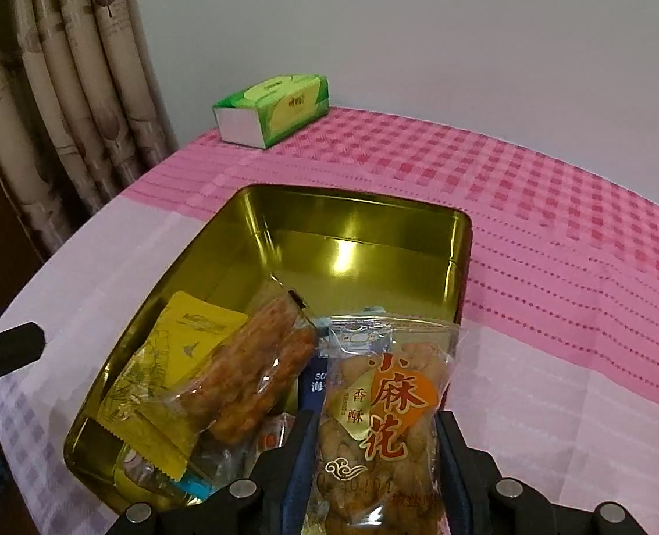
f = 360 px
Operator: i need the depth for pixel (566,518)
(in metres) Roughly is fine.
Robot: 0.05 m.
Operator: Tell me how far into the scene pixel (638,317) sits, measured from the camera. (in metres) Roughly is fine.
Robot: 0.20 m.
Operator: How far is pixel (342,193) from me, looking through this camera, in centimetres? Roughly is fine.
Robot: 26 cm.
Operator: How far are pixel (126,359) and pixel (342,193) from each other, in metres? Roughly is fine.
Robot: 0.18 m.
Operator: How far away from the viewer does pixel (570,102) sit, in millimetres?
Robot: 322 mm.
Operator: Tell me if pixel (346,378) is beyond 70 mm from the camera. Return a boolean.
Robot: True
